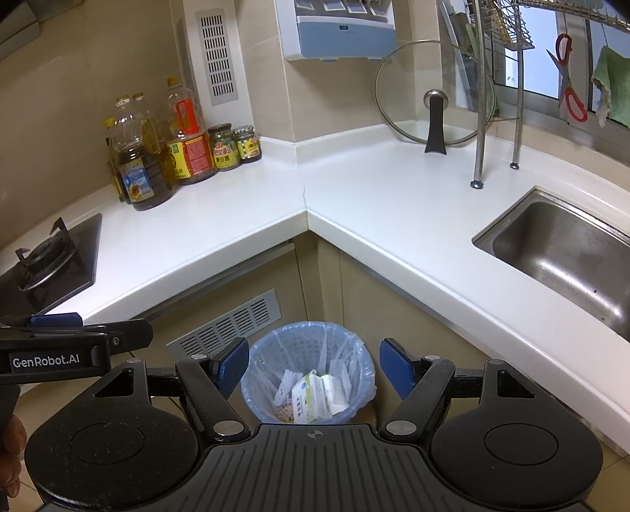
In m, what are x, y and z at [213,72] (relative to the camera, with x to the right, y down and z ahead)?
(-0.267, -0.547, 0.635)

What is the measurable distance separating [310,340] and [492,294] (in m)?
0.41

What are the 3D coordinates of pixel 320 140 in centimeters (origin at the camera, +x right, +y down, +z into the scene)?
(2.1, -32.2, 66.6)

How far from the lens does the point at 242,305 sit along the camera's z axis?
525 millimetres

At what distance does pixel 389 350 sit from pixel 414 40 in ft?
3.10

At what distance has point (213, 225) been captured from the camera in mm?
492

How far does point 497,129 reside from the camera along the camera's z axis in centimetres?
62.7

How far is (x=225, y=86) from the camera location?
676mm

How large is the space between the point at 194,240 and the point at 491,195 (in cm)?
54.8

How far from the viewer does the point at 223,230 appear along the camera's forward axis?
469 millimetres

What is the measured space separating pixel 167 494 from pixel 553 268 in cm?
77.1

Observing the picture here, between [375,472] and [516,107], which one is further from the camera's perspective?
[516,107]

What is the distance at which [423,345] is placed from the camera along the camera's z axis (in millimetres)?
403

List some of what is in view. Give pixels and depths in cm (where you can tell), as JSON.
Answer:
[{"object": "gas hob", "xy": [51, 256]}, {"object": "glass lid", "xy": [432, 91]}, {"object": "blue bag", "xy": [339, 335], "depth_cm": 58.3}, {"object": "white counter", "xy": [394, 197], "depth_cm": 49.3}, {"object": "steel sink", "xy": [567, 252]}]

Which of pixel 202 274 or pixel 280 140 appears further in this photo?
pixel 280 140

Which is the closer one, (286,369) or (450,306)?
(450,306)

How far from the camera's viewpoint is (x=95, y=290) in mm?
386

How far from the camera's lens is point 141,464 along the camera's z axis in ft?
0.13
